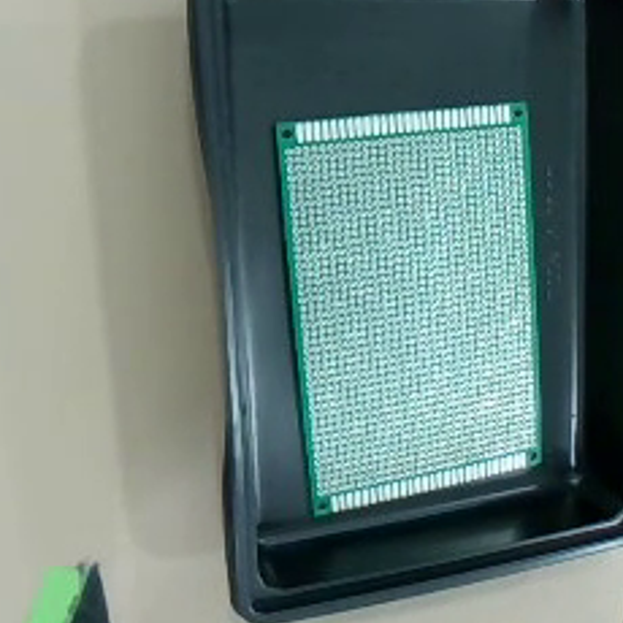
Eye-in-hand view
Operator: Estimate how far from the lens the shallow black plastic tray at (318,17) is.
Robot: Roughly 27.0 cm.
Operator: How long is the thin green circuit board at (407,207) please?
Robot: Roughly 11.8 cm.
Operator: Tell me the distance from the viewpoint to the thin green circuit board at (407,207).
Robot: Roughly 28.8 cm.
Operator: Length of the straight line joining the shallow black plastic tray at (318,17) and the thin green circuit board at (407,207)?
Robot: Roughly 6.1 cm.
